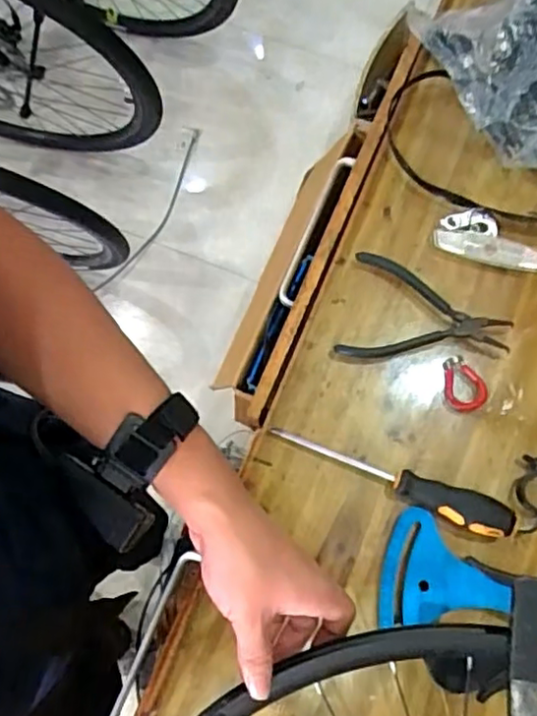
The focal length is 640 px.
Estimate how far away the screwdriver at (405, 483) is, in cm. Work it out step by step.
Opposite edges: (266, 432), (515, 526)
True size across the view ≈ 23.7 cm
Apparent size = sqrt((515 - 266)^2 + (526 - 432)^2) = 266 px
Distance from the camera = focal length * true size / apparent size = 640 * 23.7 / 266 = 57.0 cm
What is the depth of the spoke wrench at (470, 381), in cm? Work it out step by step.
Opposite edges: (461, 358), (461, 413)
True size across the view ≈ 5.1 cm
Apparent size = 413 - 358 = 55 px
Distance from the camera = focal length * true size / apparent size = 640 * 5.1 / 55 = 59.3 cm
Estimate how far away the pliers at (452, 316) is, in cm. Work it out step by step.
Opposite edges: (333, 351), (512, 323)
True size across the view ≈ 17.2 cm
Apparent size = sqrt((512 - 333)^2 + (351 - 323)^2) = 181 px
Distance from the camera = focal length * true size / apparent size = 640 * 17.2 / 181 = 60.8 cm
